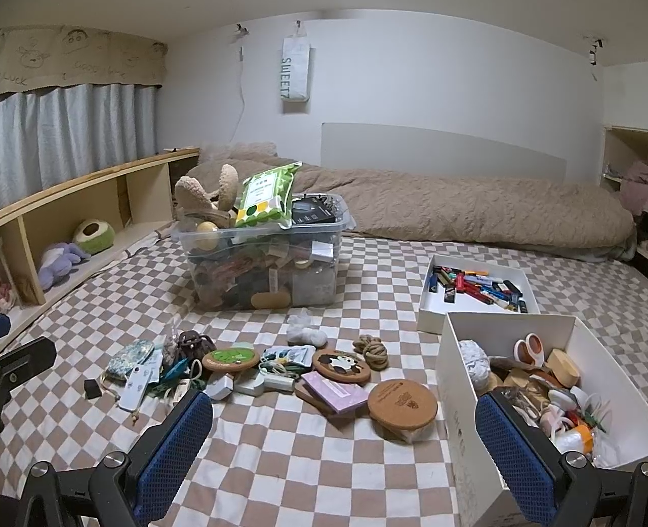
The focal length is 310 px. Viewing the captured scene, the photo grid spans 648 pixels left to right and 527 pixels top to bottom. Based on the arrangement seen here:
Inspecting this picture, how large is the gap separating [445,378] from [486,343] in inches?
4.26

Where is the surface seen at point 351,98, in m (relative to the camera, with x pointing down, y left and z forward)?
(-0.723, -0.104, 1.222)

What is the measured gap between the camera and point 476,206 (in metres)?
0.982

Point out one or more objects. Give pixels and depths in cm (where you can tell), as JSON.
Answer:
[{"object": "pink box", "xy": [333, 390], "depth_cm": 41.4}, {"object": "plain cork coaster", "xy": [402, 403], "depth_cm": 37.9}, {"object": "white shoe box", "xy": [459, 405], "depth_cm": 32.2}, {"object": "rope knot", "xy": [371, 349]}, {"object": "panda coaster", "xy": [341, 366], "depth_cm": 46.9}]

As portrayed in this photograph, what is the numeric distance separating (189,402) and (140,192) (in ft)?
4.482

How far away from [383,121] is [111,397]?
1324 mm

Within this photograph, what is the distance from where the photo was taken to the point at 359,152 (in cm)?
130.2

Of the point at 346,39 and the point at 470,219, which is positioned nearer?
the point at 470,219

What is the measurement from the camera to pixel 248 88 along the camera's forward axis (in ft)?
4.179

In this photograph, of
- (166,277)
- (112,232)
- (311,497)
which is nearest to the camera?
(311,497)

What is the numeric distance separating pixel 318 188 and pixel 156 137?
39.46 inches

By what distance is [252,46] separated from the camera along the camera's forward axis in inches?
46.75

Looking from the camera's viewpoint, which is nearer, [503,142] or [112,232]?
[112,232]

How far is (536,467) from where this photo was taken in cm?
5.6

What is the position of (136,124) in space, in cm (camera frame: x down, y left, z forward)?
(-72.1, 93.5, 125.2)

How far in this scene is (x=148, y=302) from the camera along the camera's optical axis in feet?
2.262

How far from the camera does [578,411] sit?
0.950 ft

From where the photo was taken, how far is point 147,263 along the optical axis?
0.874 m
